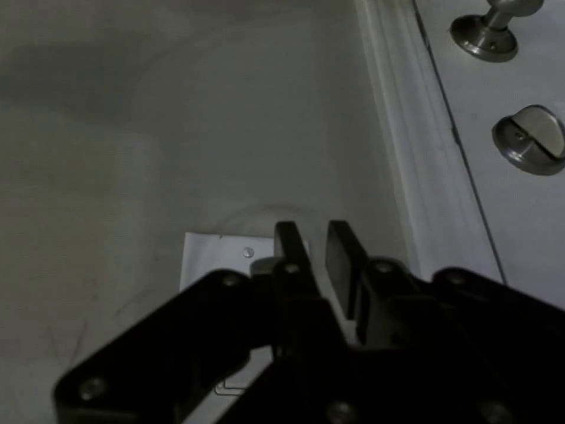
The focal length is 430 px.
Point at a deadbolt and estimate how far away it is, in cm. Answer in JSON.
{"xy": [530, 134], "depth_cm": 36.1}
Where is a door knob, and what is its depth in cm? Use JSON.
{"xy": [483, 36], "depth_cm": 43.4}
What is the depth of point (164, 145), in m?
0.318
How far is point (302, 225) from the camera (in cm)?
29.4
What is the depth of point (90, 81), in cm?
34.2
